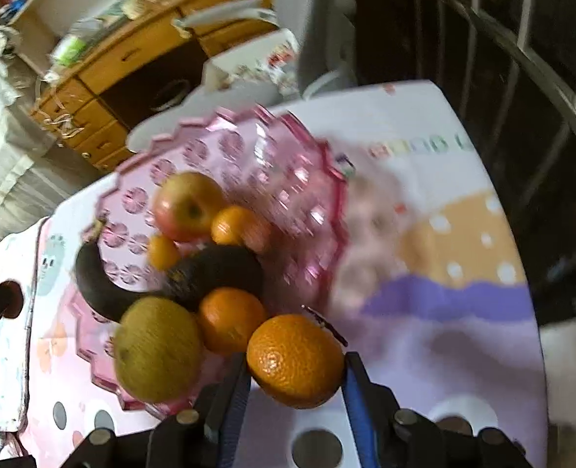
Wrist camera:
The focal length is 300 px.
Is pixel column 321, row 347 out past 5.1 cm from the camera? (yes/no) yes
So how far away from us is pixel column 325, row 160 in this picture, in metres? 0.211 m
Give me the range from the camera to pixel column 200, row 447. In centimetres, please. 6.3 cm
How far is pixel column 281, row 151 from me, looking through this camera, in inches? 10.0 in
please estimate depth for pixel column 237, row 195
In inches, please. 11.6 in
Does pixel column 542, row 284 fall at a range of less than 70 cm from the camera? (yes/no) yes
